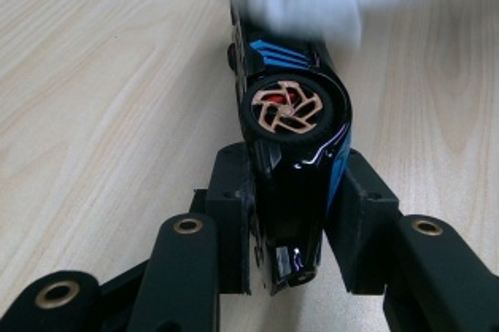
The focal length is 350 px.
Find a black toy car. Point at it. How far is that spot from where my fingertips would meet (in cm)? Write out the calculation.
Where the fingertips would meet: at (285, 170), depth ≈ 11.4 cm
Black toy car: at (294, 107), depth ≈ 7.4 cm
Ahead = object depth - fingertip depth = 7.4 - 11.4 = -4.0 cm
Right of the fingertips ≈ -0.1 cm
Down from the fingertips ≈ -1.6 cm
Straight-line distance = √(ahead² + right² + down²) = √((-4.0)² + (-0.1)² + (-1.6)²) = 4.3 cm
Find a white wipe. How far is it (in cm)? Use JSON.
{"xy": [310, 3], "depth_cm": 9.4}
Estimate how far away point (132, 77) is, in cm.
17.7
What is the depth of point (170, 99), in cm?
16.9
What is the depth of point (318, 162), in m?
0.070
